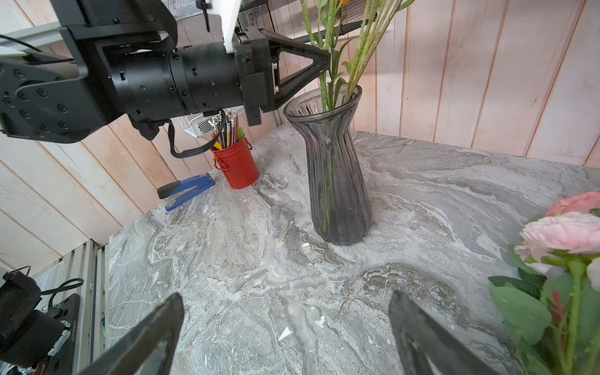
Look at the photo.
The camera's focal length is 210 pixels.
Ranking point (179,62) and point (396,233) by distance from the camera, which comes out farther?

Point (396,233).

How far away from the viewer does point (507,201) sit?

0.322 m.

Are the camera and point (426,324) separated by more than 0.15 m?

No.

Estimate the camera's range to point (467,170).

0.392 m.

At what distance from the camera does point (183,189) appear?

0.611 m.

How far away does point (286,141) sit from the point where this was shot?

0.725 m.

